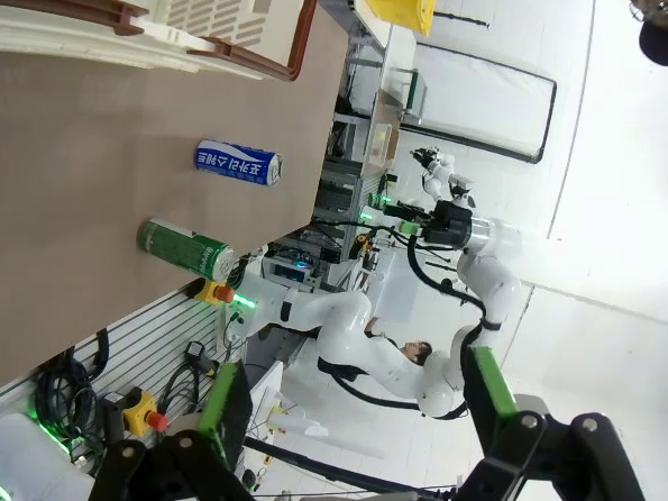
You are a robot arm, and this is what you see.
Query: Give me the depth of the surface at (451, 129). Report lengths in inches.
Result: Approx. 167.9 in.
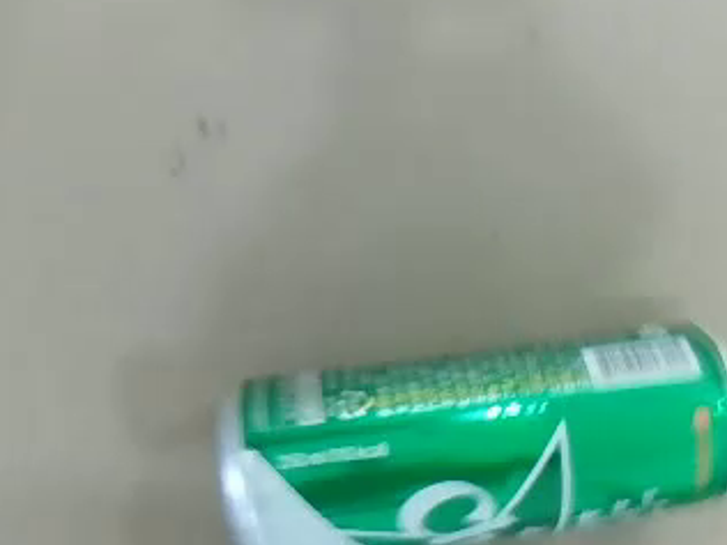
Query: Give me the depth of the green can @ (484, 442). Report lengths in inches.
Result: Approx. 7.6 in.
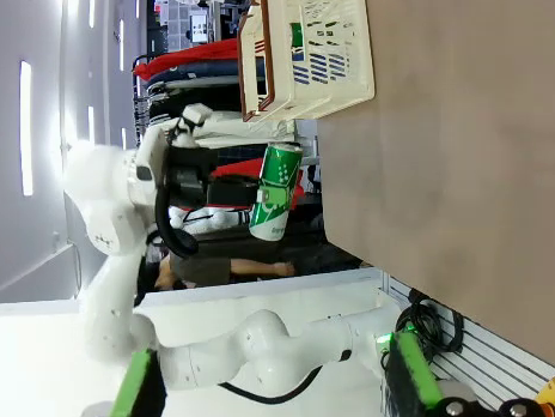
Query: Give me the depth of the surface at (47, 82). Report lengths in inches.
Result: Approx. 141.0 in.
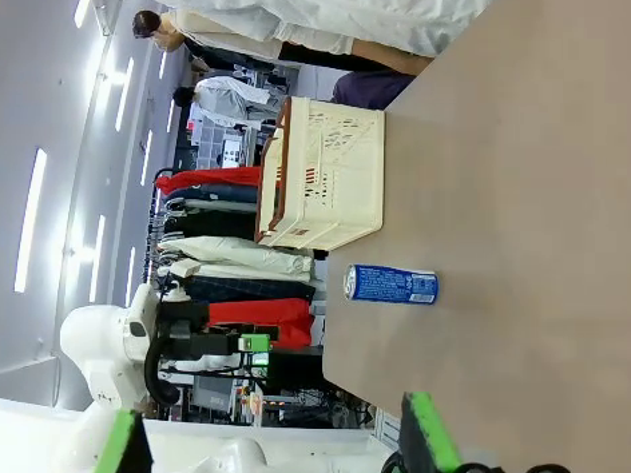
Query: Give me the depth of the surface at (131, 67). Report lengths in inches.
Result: Approx. 222.9 in.
